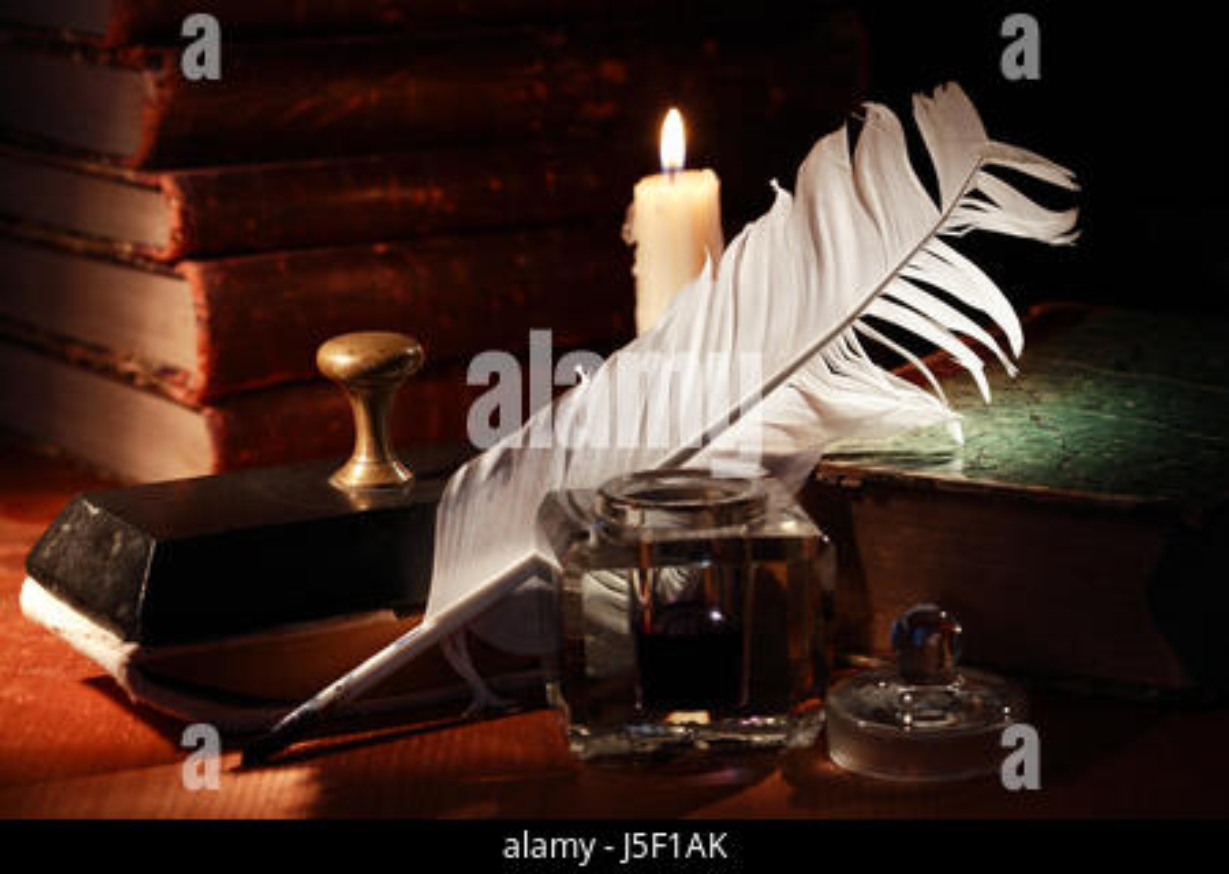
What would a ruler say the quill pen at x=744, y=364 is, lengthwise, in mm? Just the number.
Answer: 247
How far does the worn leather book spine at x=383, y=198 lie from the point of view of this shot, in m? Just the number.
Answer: 0.997
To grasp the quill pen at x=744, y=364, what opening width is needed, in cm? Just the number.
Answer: 5.2
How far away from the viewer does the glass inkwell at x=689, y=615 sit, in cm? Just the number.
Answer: 68.5
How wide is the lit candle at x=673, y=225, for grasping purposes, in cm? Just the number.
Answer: 2.4
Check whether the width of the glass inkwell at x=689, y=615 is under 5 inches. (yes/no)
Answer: Yes
